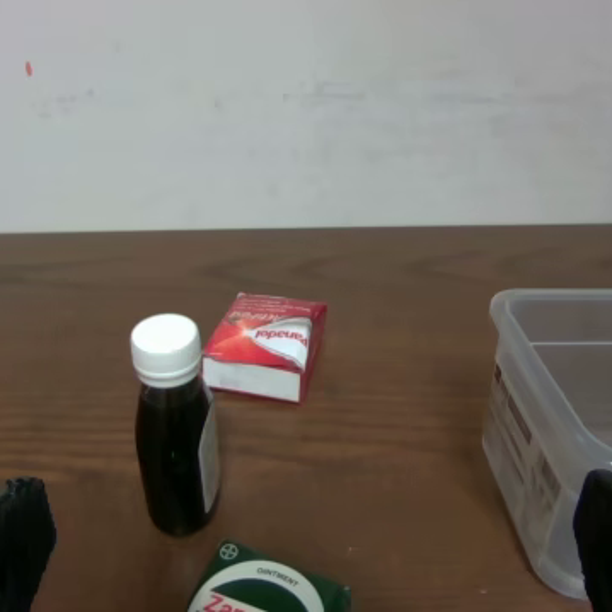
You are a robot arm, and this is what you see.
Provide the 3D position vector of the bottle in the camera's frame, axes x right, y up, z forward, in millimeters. (-56, -50, 249)
